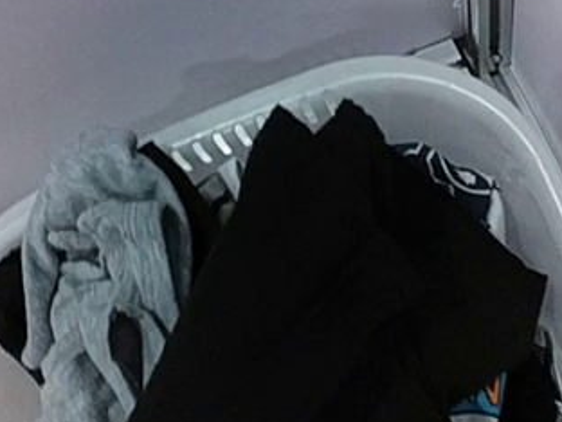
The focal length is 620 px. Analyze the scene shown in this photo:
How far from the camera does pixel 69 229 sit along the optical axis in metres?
0.281

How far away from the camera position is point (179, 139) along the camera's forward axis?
0.994 feet

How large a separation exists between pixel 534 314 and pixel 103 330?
184 mm

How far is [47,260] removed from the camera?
292 mm

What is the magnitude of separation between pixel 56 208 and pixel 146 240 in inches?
2.15

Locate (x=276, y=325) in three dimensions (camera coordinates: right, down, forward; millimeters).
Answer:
(-2, 37, 198)

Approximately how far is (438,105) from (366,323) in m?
0.127

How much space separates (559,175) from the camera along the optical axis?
0.828 feet

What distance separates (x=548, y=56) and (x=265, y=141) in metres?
0.255

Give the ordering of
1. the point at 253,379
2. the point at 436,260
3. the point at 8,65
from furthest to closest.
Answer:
the point at 8,65
the point at 436,260
the point at 253,379

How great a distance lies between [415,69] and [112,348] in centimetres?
18.5

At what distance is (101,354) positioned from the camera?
0.792 ft

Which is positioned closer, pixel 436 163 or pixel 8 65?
pixel 436 163

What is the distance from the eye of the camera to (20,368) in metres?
0.358

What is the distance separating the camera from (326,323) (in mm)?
200

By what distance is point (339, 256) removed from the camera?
202 mm

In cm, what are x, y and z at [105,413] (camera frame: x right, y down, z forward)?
(-7.8, 8.9, 25.5)

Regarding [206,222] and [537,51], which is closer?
[206,222]

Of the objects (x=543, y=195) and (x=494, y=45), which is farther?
(x=494, y=45)

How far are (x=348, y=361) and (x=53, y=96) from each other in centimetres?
29.1

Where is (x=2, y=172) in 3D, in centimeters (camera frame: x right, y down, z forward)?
(-21.9, -3.0, 45.1)

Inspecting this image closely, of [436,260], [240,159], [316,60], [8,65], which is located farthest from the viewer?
[316,60]

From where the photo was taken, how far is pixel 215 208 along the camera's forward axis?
0.938 feet
